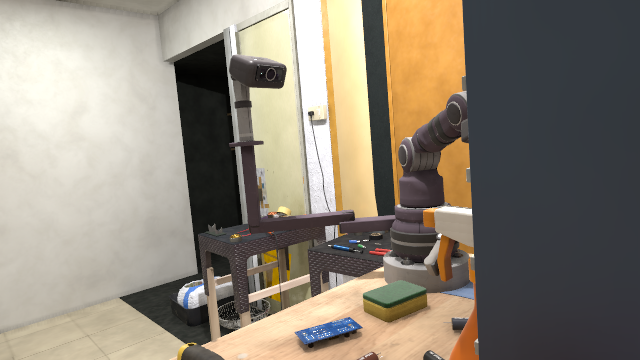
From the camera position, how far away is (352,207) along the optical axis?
2188 millimetres

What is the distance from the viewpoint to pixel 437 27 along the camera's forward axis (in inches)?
66.98

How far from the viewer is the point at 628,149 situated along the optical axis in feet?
0.547

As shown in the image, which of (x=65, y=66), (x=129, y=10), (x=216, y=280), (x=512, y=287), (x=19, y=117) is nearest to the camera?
(x=512, y=287)

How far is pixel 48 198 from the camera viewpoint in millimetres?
3084

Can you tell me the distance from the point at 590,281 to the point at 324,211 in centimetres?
217.8

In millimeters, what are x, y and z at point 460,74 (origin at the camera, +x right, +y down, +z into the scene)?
(571, -429, 1654)

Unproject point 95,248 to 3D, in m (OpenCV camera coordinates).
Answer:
(-1.825, 0.557, 3.310)

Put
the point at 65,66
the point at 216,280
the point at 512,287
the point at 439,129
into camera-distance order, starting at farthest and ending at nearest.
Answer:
the point at 65,66, the point at 216,280, the point at 439,129, the point at 512,287

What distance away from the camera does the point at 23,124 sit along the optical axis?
2973mm

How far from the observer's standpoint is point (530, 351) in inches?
8.11

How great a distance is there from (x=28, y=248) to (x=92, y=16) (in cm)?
186.7

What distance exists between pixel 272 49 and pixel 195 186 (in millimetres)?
2355

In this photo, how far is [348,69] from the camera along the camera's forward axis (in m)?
2.087

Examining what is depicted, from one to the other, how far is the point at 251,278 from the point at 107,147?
64.63 inches

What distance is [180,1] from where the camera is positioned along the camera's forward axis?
10.799ft

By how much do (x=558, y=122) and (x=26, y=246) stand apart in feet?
11.967

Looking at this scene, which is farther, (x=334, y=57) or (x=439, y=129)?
(x=334, y=57)

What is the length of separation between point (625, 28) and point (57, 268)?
3.733 metres

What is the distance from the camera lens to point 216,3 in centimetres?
291.1

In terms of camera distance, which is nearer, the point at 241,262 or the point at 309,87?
the point at 241,262

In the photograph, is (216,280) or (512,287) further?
(216,280)

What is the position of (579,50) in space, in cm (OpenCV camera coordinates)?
(11.1, -5.6, 17.5)
